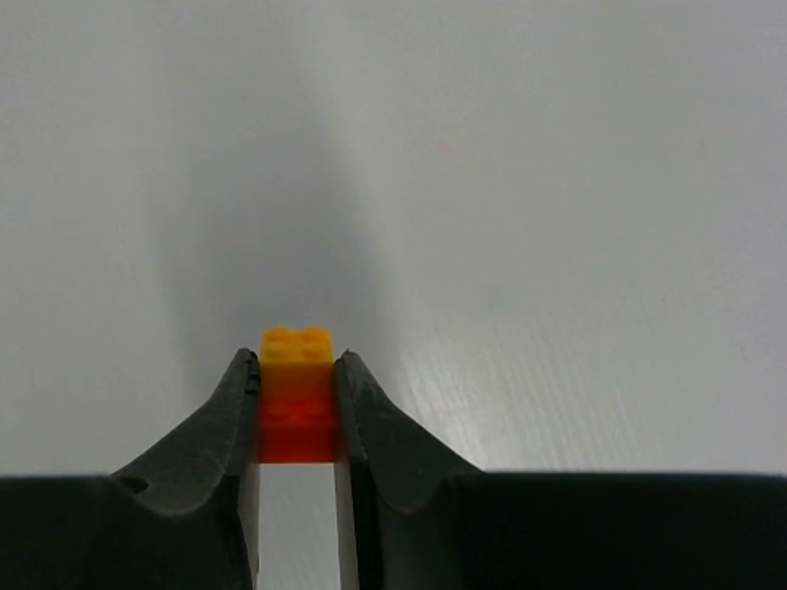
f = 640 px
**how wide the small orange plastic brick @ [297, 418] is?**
Roughly 1.3 centimetres

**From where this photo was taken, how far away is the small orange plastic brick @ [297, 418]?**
Roughly 11.8 centimetres

